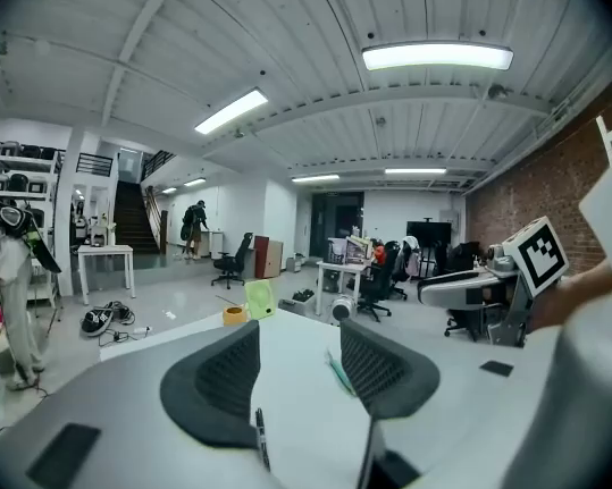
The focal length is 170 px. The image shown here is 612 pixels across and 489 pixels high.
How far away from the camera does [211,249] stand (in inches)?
164.12

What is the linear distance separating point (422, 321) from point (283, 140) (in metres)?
3.770

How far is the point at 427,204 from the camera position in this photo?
13.720ft

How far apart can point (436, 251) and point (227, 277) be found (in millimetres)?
4087

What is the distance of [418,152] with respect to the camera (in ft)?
9.009

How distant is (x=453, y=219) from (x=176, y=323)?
625.0 cm

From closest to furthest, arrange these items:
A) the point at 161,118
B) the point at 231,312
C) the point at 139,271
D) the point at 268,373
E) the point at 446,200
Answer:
the point at 268,373 → the point at 231,312 → the point at 161,118 → the point at 139,271 → the point at 446,200

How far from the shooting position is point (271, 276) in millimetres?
3973

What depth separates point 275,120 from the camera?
6.889 feet

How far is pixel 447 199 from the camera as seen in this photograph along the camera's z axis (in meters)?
3.961

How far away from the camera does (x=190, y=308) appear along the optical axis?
1982 mm

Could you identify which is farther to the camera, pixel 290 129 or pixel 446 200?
pixel 446 200

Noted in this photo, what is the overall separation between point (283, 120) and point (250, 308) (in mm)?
2418

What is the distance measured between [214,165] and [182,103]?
6.120 feet

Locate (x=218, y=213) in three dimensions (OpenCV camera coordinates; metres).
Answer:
(-2.445, -0.858, 4.406)

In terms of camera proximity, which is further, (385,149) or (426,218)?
(426,218)

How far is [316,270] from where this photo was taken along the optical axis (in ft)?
16.235

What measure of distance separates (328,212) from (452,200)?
11.906 feet

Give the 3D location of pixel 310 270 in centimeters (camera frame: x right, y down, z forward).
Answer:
(13.6, 76.9, 498.7)

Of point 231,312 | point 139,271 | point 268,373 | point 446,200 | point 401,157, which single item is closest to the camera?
point 268,373

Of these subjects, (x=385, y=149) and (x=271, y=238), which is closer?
(x=385, y=149)

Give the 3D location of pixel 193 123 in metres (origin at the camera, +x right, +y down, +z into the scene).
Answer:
(-1.816, -1.992, 2.097)

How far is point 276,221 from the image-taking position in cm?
417.7
